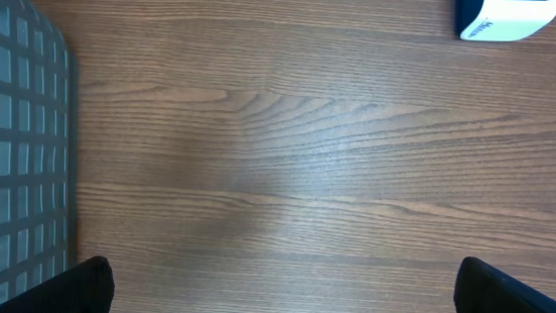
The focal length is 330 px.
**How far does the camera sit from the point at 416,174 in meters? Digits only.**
0.409

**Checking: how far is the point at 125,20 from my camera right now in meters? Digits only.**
0.400

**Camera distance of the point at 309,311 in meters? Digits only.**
0.400

